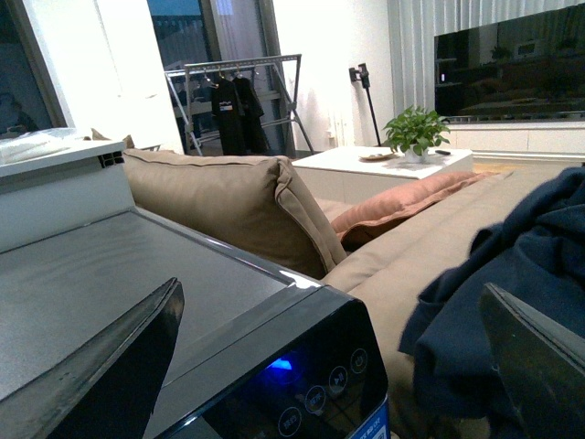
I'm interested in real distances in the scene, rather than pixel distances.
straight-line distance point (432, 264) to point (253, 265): 0.29 meters
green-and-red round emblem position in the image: green-and-red round emblem not found
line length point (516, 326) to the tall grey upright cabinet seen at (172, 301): can't see any tall grey upright cabinet
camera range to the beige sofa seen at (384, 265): 0.58 meters
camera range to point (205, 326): 0.27 meters
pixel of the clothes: (512, 275)
